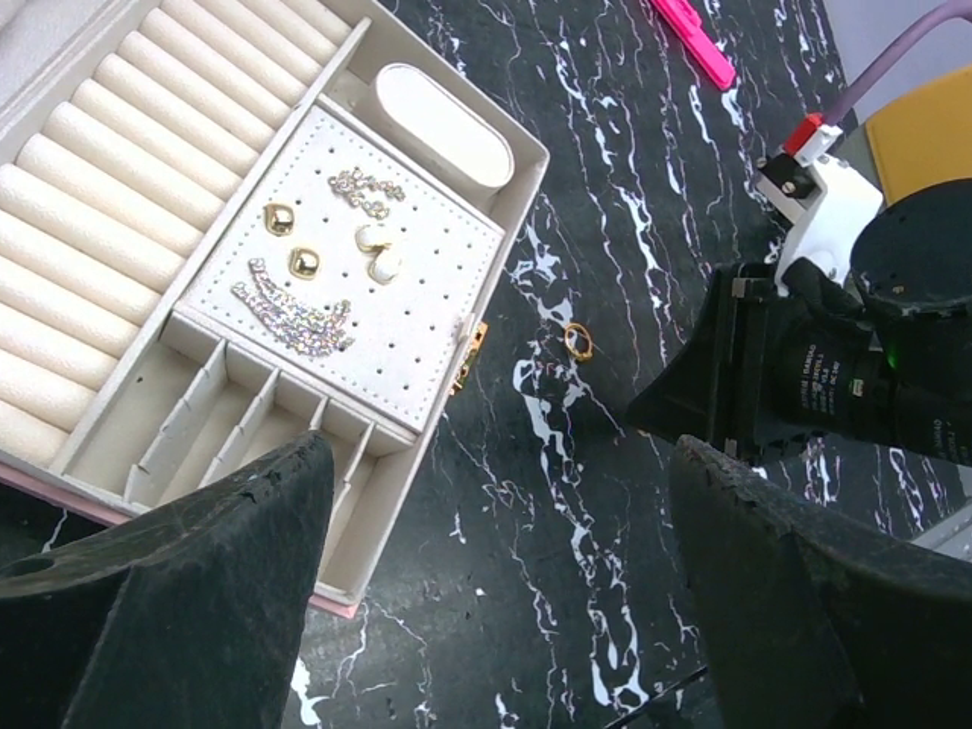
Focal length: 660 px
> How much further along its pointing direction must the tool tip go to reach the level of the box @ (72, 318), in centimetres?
6.2 centimeters.
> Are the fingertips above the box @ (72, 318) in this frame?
No.
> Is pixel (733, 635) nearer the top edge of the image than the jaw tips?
No.
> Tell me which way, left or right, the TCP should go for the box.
Left.
